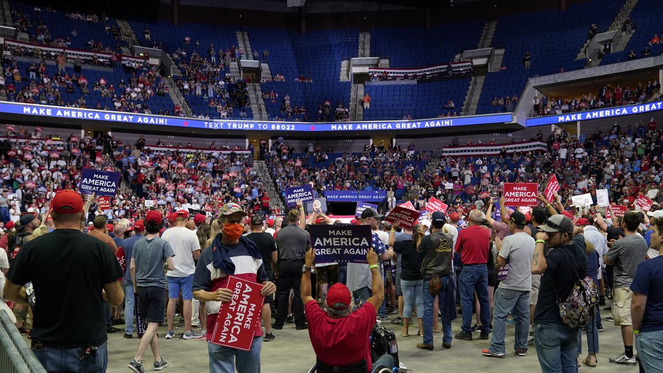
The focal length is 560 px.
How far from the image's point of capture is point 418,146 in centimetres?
3709

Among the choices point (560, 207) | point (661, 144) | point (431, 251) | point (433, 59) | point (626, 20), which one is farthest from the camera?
point (433, 59)

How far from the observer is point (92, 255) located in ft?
11.6

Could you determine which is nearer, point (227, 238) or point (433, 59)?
point (227, 238)

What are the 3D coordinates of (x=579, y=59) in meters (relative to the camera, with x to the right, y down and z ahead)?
(14.21, -7.29, 32.00)

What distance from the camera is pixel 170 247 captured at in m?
6.93

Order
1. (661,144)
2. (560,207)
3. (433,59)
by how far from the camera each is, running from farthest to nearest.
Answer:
1. (433,59)
2. (661,144)
3. (560,207)

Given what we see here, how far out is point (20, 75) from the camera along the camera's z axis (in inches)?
1118

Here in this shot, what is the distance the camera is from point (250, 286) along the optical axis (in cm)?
429

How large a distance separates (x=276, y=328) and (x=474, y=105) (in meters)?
27.9

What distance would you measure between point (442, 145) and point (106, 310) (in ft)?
98.8

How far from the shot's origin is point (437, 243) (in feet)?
25.3

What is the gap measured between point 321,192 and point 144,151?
10288 mm

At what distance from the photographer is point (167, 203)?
2466 cm

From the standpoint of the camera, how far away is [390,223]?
26.4ft

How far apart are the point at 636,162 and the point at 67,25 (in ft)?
106

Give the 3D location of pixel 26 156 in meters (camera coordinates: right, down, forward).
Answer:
(-13.14, -1.30, 24.02)

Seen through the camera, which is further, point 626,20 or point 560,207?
point 626,20

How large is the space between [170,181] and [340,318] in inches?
960

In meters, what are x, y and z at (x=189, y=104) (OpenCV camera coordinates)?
(-8.57, -4.97, 33.78)

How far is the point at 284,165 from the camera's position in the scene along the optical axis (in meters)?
32.8

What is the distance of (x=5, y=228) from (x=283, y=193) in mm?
19698

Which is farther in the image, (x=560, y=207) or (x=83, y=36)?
(x=83, y=36)
